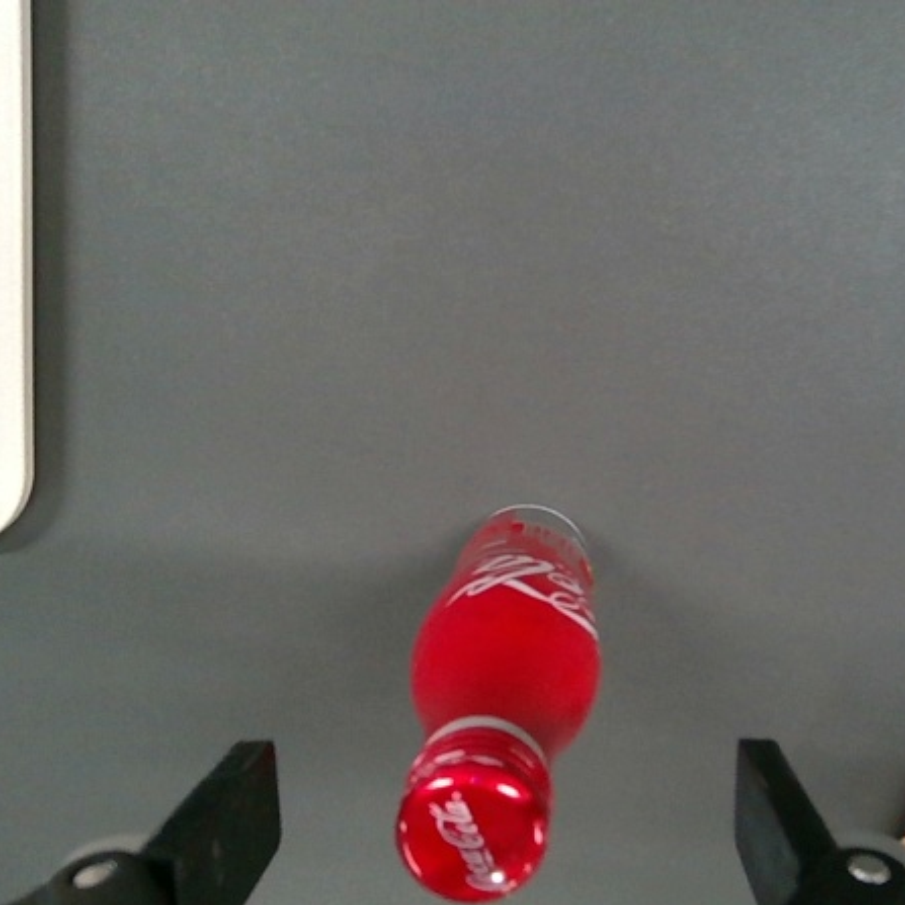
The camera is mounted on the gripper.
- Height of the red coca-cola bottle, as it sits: 18 cm
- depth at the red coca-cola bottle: 19 cm
